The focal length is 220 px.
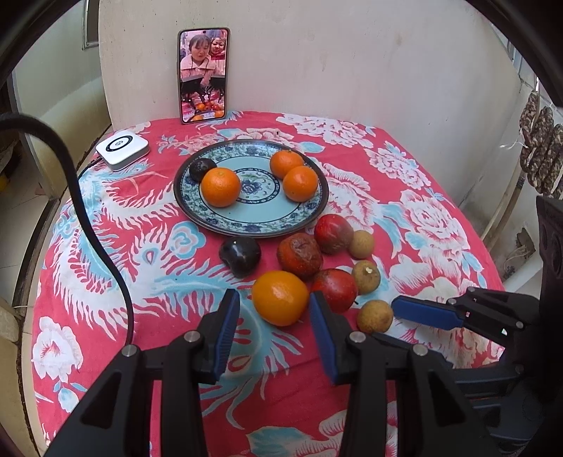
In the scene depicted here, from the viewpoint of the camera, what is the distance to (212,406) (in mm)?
96

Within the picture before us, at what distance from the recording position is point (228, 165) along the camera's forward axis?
8.85 inches

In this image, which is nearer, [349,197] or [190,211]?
[190,211]

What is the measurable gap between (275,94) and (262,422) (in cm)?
41.9

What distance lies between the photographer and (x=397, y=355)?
2.62 inches

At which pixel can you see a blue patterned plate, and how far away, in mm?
(246, 229), 170 mm

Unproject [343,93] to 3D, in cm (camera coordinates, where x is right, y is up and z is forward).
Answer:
(13.6, 28.1, 32.4)

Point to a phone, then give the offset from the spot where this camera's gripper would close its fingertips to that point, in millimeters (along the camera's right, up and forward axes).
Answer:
(204, 76), offset (-101, 281, 110)

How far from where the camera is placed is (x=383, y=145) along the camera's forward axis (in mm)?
342

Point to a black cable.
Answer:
(95,239)

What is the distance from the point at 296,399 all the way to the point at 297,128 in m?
0.35

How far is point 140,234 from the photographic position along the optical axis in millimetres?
160

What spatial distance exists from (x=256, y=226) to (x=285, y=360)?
0.10 meters

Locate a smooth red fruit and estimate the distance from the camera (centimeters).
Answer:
(334,290), 12.8 centimeters

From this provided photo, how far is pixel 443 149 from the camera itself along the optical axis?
0.47m

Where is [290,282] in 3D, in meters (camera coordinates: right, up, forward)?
(0.011, -0.024, 0.124)

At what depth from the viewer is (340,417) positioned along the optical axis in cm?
9.7

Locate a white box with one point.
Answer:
[122,149]

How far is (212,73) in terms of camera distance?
24.3 centimetres

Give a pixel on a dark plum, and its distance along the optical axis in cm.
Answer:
(240,256), 14.0 cm

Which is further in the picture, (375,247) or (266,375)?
(375,247)

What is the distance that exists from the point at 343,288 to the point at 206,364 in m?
0.09

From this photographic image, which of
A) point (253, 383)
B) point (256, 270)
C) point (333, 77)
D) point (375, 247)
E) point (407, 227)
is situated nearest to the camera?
point (253, 383)
